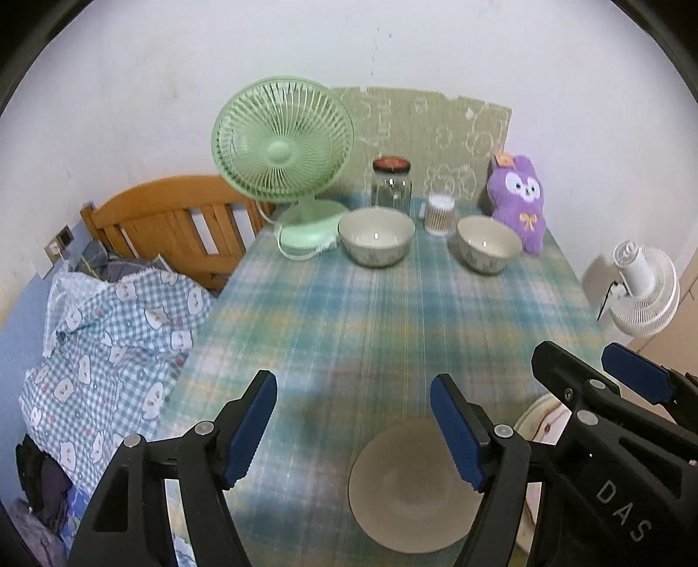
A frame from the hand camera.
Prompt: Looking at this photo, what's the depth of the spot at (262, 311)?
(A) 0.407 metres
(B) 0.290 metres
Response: A

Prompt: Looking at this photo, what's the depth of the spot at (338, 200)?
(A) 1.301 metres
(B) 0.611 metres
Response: B

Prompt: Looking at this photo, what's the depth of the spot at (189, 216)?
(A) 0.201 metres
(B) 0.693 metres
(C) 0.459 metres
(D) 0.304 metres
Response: B

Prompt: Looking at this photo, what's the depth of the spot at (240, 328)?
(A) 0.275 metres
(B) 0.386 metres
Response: B

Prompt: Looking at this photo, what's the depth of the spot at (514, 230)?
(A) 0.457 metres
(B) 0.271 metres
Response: A

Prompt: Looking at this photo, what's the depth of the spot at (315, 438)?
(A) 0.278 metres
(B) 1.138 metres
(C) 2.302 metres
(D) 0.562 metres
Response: A

